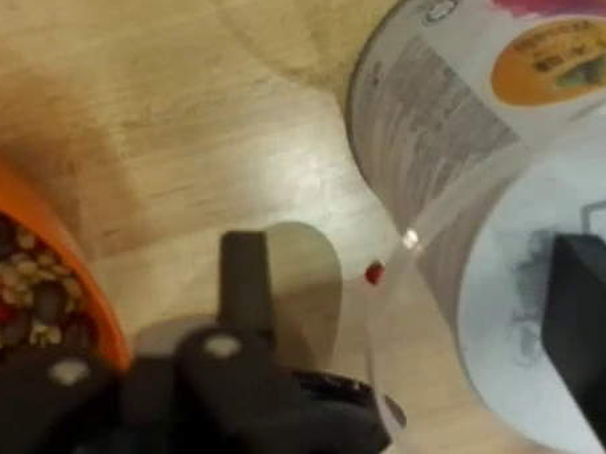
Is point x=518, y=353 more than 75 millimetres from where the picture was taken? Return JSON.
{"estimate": true}

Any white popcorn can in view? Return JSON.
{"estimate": true}

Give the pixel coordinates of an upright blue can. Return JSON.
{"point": null}

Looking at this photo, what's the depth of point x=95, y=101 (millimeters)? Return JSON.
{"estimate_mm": 232}

